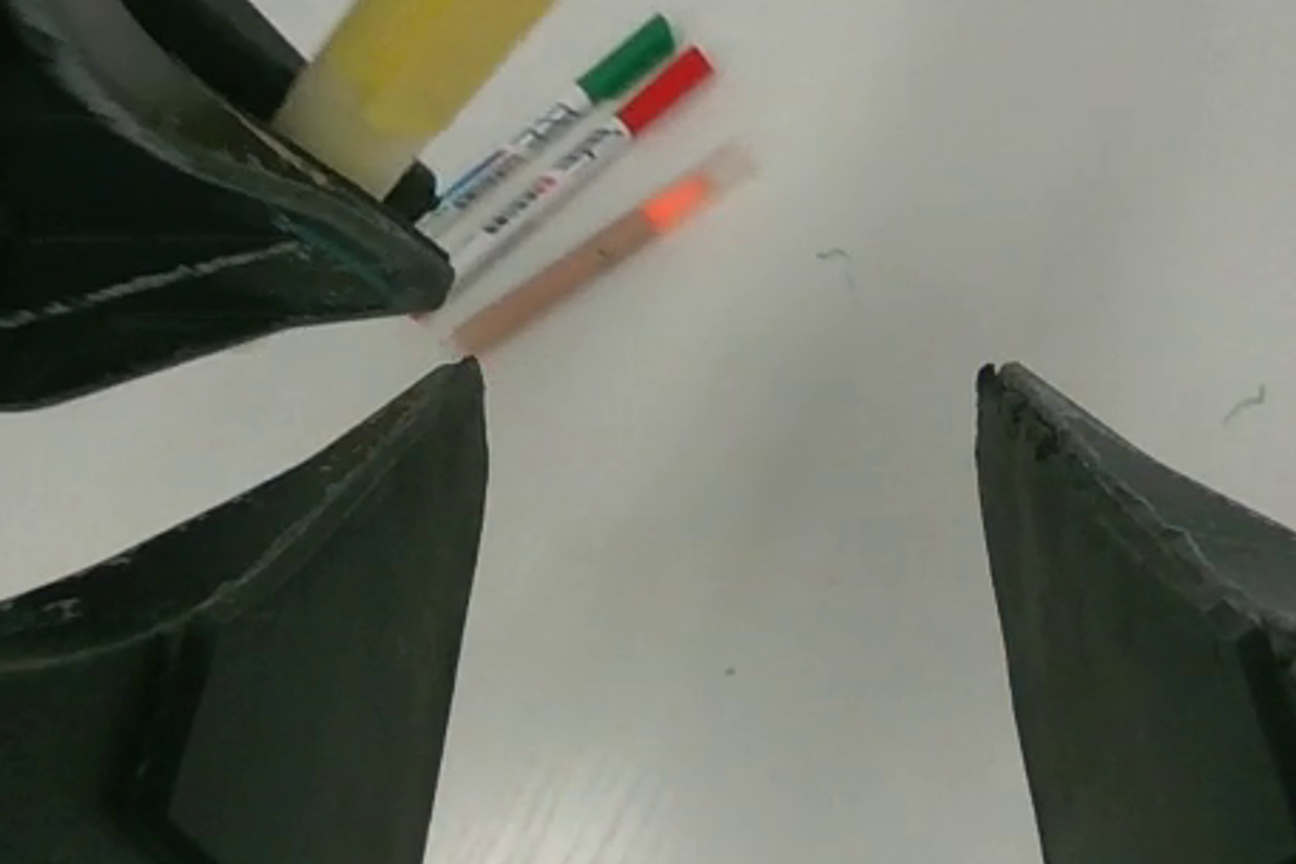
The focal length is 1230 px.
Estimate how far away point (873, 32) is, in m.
0.449
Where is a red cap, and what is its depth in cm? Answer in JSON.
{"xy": [692, 66], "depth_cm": 44.4}
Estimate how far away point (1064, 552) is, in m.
0.107
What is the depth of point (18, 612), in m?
0.078
